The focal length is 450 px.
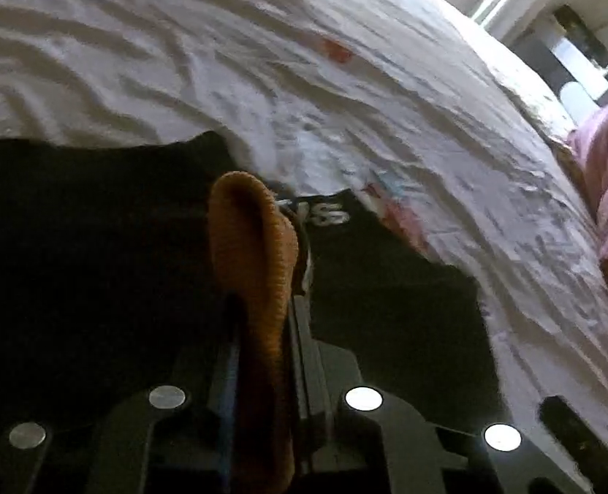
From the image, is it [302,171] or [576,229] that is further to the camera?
[576,229]

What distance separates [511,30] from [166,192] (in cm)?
301.4

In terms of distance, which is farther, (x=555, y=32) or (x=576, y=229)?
(x=555, y=32)

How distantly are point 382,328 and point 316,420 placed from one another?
241mm

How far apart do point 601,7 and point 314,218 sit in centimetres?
339.1

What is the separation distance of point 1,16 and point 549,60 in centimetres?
315.5

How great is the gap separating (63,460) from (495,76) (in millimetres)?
1284

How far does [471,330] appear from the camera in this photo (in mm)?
354

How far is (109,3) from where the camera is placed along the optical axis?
34.5cm

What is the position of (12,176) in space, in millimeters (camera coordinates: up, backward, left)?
(36, -207, 158)

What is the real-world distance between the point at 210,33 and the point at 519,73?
1.368 meters

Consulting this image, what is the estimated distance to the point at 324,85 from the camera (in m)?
0.476

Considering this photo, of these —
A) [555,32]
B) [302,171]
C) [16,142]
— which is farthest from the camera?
[555,32]

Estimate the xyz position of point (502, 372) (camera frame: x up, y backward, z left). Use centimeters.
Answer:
(-11.9, -38.0, -18.5)

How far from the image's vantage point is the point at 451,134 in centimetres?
59.6

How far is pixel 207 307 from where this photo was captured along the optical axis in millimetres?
242

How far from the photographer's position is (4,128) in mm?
228

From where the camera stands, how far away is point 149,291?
0.745ft

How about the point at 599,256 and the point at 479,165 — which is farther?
the point at 599,256

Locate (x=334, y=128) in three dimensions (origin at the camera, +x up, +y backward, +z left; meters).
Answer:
(0.119, -0.445, -0.032)

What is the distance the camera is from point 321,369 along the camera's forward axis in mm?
94

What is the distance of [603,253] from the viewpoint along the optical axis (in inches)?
29.22

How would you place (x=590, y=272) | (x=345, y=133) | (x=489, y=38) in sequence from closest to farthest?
(x=345, y=133) → (x=590, y=272) → (x=489, y=38)
